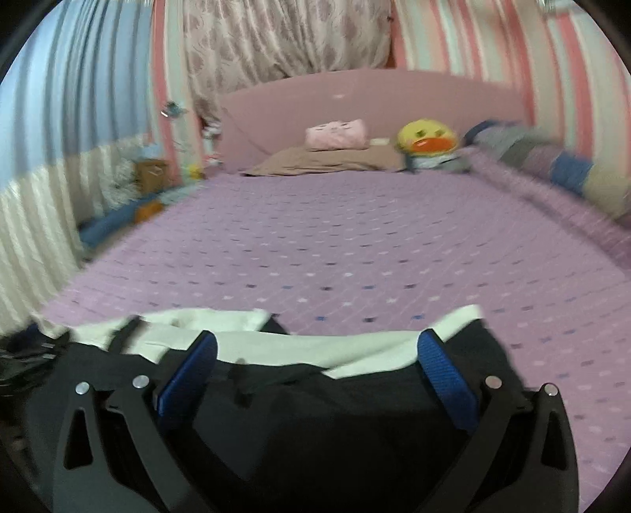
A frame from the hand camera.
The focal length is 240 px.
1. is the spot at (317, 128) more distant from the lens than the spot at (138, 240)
Yes
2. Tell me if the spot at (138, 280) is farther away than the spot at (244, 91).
No
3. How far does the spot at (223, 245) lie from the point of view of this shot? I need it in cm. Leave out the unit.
41.2
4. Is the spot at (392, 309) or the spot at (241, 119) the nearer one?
spot at (392, 309)
